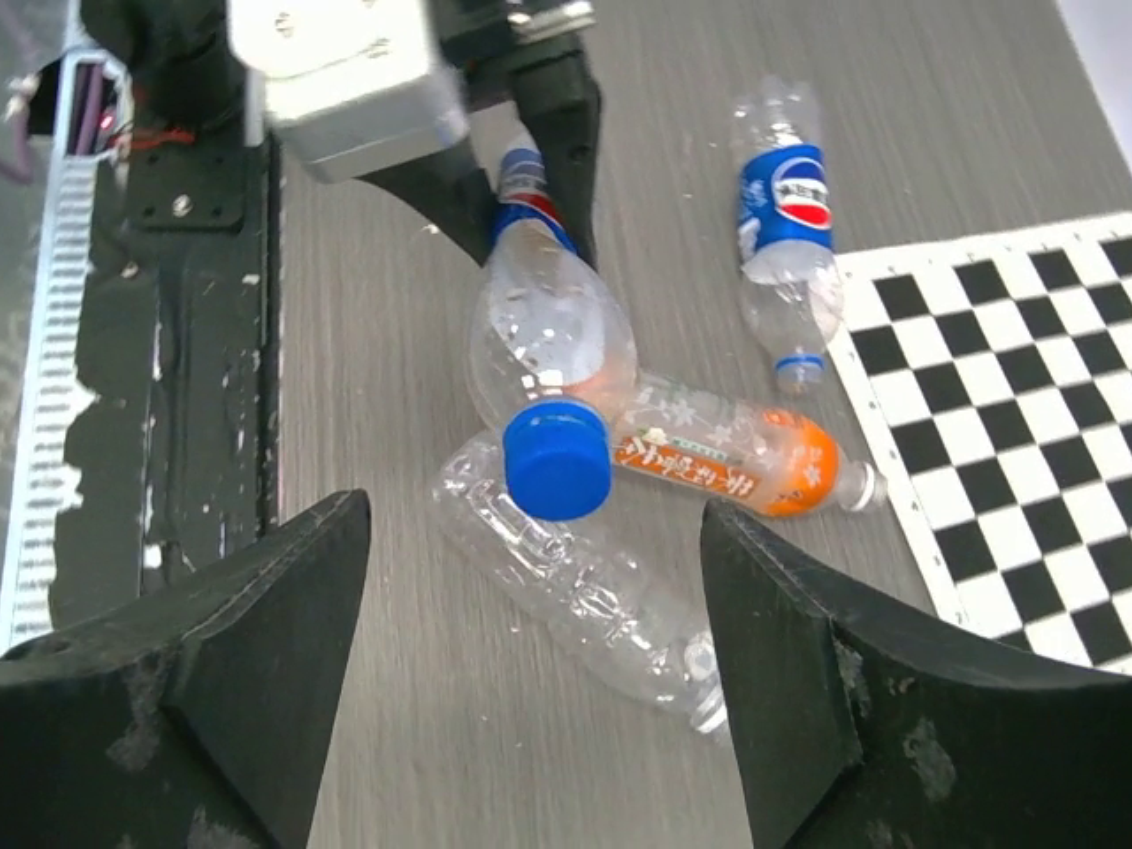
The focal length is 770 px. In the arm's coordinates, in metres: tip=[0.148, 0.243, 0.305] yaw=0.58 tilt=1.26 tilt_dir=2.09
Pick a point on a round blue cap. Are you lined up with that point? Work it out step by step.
Round blue cap: pixel (558, 458)
Where the gripper would land if it went straight down: (439, 651)
Error right in the picture ~ 0.015 m
Error up in the picture ~ 0.028 m
Picture right, in the arm's axes = (cos(yaw), sin(yaw)) = (cos(0.58), sin(0.58)) = (0.836, 0.548)
Picture up, in the arm's axes = (-sin(yaw), cos(yaw)) = (-0.548, 0.836)
Move = error right * picture right + error up * picture up = 0.015 * (0.836, 0.548) + 0.028 * (-0.548, 0.836) = (-0.003, 0.032) m
New position = tip + move = (0.148, 0.243) + (-0.003, 0.032) = (0.145, 0.275) m
Distance to move = sqrt((-0.003)**2 + 0.032**2) = 0.032 m
Lined up (within 0.02 m)? 0.032 >= 0.02, so no
